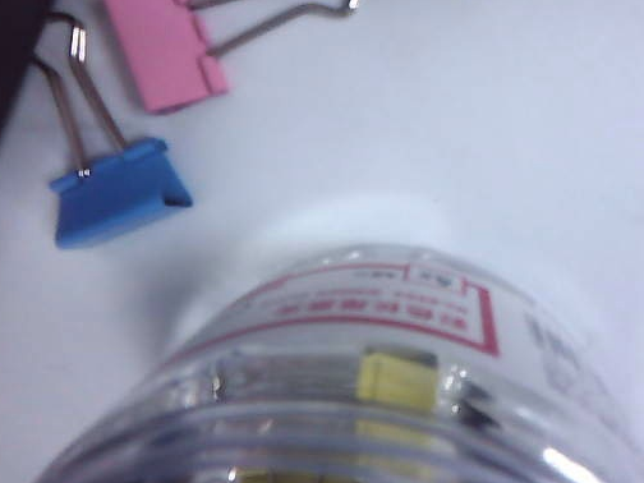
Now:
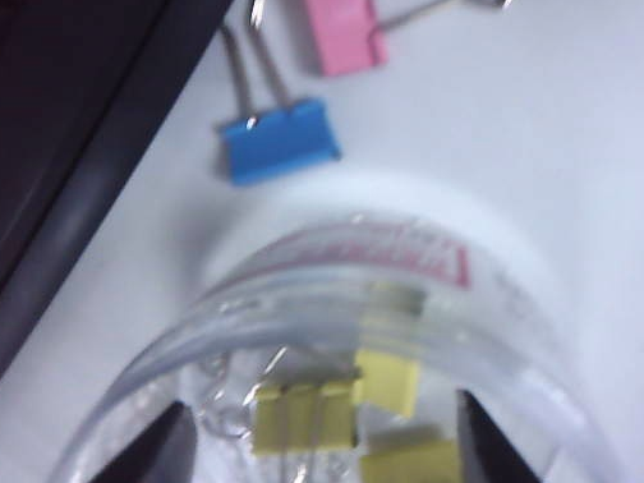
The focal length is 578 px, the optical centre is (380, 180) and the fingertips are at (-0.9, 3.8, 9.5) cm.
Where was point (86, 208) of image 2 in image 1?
out of view
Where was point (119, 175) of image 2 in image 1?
out of view
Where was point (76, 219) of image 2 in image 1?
out of view
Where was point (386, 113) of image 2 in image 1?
[238, 148]
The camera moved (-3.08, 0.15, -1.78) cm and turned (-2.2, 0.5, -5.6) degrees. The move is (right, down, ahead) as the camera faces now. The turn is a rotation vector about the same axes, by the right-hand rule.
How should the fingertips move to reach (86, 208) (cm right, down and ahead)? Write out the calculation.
Match in image 1: out of view, so can't triangulate
Depth ≈ 13.3 cm
Right of the camera = (x - centre x) · depth / focal length = (86 - 380) · 13.3 / 578 = -6.8 cm
Down from the camera = (y - centre y) · depth / focal length = (208 - 180) · 13.3 / 578 = 0.6 cm
From the fingertips = (right, down, depth) - fingertips = (-6.8, 0.6, 13.3) - (-0.9, 3.8, 9.5) = (-5.9, -3.2, 3.8) cm
Would the fingertips close on that exact spot? no
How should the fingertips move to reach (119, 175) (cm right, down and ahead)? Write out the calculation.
Match in image 1: out of view, so can't triangulate
Depth ≈ 13.3 cm
Right of the camera = (x - centre x) · depth / focal length = (119 - 380) · 13.3 / 578 = -6.0 cm
Down from the camera = (y - centre y) · depth / focal length = (175 - 180) · 13.3 / 578 = -0.1 cm
From the fingertips = (right, down, depth) - fingertips = (-6.0, -0.1, 13.3) - (-0.9, 3.8, 9.5) = (-5.1, -3.9, 3.8) cm
Would the fingertips close on that exact spot? no
